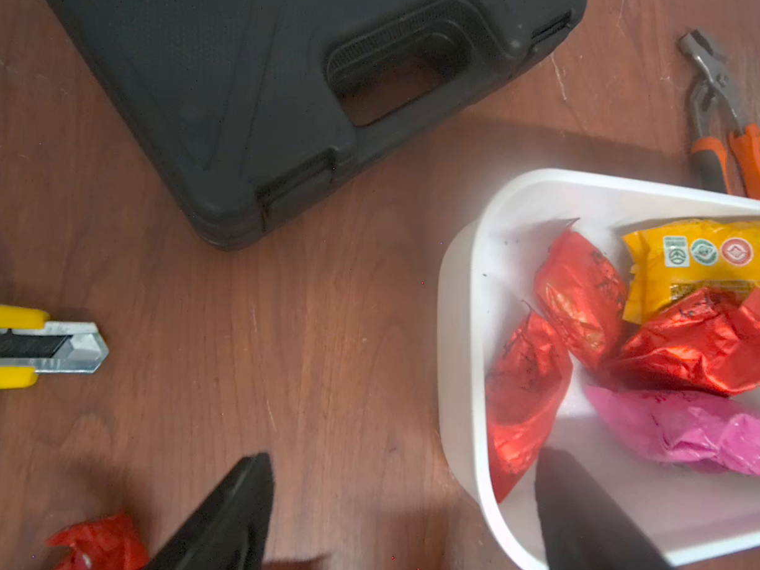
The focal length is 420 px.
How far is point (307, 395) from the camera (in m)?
0.206
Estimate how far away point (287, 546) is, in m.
0.192
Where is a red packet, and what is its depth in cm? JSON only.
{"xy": [580, 287], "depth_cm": 24.1}
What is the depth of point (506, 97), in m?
0.283
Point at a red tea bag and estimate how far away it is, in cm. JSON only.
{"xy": [530, 372], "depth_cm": 21.8}
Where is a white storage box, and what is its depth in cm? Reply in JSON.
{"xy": [704, 515], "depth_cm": 20.6}
